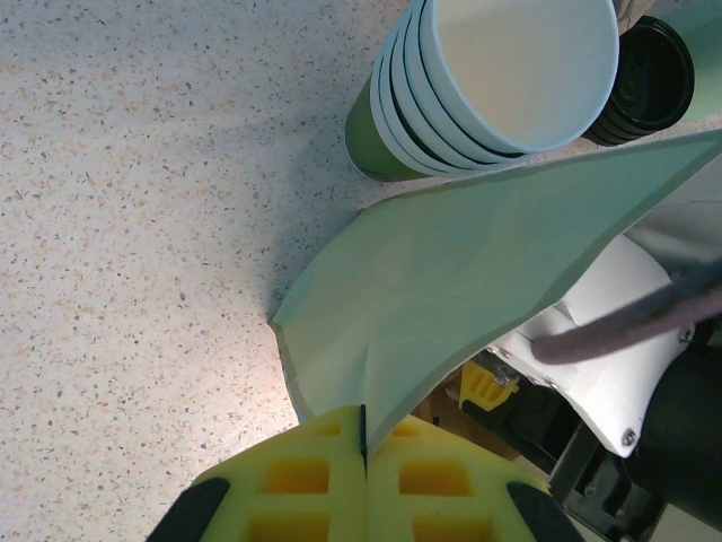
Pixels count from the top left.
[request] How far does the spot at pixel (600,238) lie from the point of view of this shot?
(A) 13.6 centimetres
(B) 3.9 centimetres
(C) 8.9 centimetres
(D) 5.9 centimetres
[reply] (C) 8.9 centimetres
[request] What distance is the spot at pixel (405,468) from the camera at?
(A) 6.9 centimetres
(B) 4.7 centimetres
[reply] (A) 6.9 centimetres
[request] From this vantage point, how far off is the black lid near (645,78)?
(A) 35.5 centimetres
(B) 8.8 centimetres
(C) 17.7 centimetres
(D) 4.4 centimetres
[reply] (A) 35.5 centimetres
